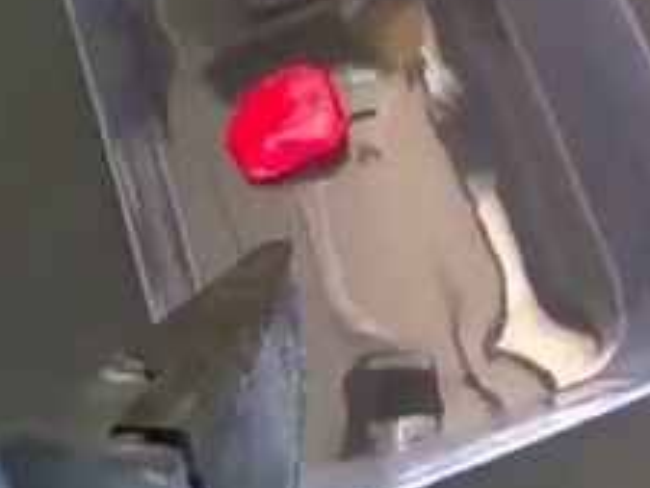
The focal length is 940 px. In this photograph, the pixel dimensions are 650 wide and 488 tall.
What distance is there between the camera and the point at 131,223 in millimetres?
314

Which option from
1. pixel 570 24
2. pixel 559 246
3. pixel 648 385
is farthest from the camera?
pixel 559 246

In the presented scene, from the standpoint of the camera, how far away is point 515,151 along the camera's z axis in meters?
0.309

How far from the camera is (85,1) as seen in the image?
0.303m

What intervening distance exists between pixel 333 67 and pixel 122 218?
82 mm

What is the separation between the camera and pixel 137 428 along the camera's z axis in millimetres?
70

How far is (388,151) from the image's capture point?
313mm

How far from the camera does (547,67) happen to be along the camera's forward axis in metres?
0.301

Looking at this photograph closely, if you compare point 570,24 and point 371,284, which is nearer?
point 570,24

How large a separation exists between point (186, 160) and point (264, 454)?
0.239 metres

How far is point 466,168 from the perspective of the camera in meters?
0.309

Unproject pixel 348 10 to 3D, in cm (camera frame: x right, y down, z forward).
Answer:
(0.8, -8.1, 32.5)

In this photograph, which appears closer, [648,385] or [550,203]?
[648,385]

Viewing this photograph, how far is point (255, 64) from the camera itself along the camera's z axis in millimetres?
323

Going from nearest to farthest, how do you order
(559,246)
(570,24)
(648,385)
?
(648,385), (570,24), (559,246)

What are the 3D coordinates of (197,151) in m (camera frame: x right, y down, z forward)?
(-0.039, -0.030, 0.317)

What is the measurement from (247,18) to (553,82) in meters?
0.106

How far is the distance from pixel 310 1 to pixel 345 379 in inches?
5.07

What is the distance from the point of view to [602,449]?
286 millimetres

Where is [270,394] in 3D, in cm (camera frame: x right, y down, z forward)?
(-0.4, 1.3, 8.7)

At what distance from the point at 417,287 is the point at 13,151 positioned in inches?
5.30

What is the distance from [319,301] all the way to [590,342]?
0.086 metres
